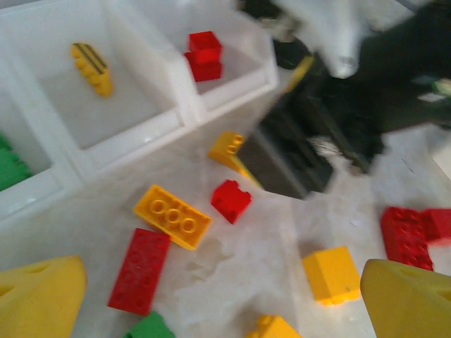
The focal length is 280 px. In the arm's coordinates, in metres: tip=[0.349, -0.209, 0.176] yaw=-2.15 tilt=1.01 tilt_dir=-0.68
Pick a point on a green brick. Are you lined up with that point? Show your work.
Green brick: at (152, 327)
Where the gripper would land if lowered vertically: (191, 312)
Gap right in the image ~ -0.029 m
Gap up in the image ~ -0.012 m
Image right, in the arm's axes = (cos(yaw), sin(yaw)) = (cos(-2.15), sin(-2.15)) = (-0.547, -0.837)
Image up, in the arm's axes = (-sin(yaw), cos(yaw)) = (0.837, -0.547)
Move = gap right * image right + gap up * image up = -0.029 * (-0.547, -0.837) + (-0.012) * (0.837, -0.547) = (0.006, 0.031) m
Target = tip + move = (0.349, -0.209) + (0.006, 0.031) = (0.355, -0.178) m
Distance to move = sqrt(0.006**2 + 0.031**2) = 0.032 m
Lined up (within 0.02 m)? 0.032 >= 0.02, so no
